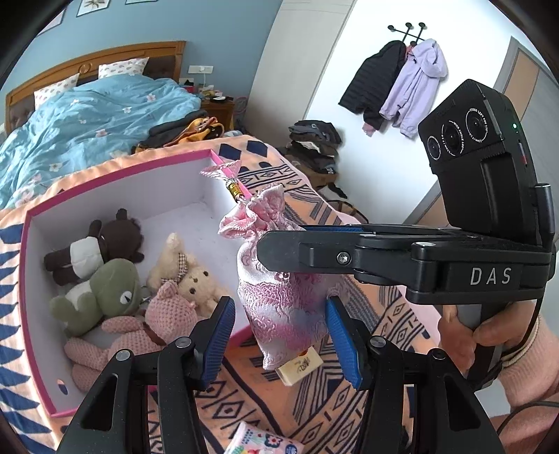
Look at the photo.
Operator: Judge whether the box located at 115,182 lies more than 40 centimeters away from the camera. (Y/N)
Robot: N
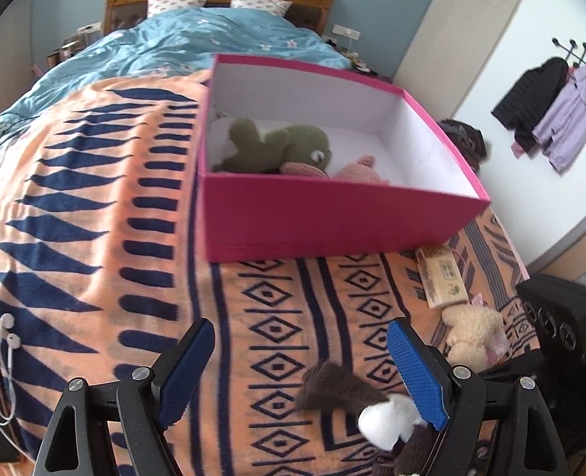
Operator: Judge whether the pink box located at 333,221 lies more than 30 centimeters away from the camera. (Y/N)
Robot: N
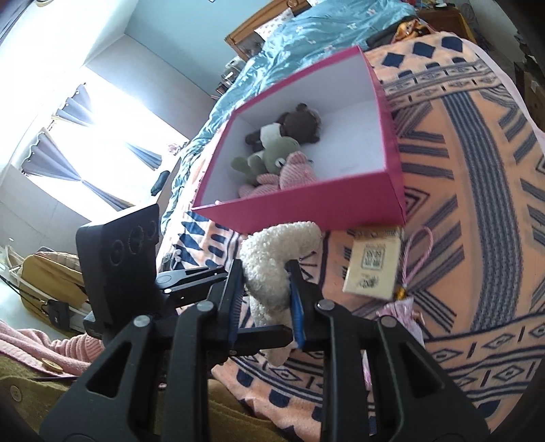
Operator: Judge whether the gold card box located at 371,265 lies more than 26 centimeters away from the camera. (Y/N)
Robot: N
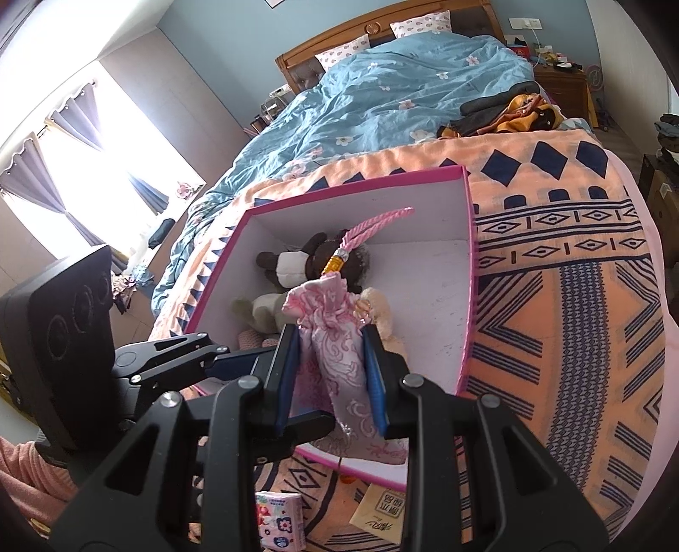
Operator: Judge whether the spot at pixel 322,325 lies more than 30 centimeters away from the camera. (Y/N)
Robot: N
